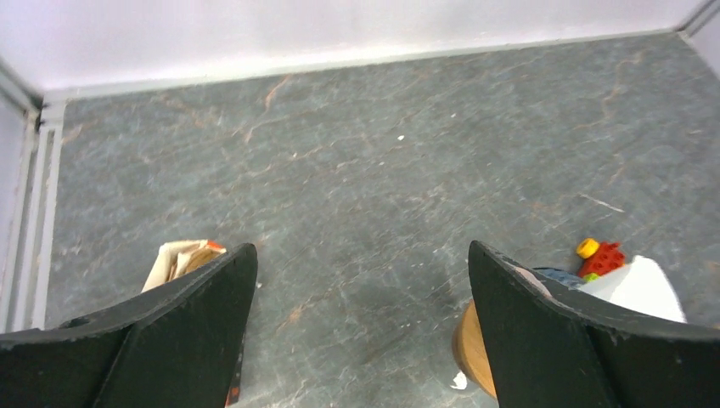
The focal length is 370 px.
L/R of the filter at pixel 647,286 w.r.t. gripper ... Right.
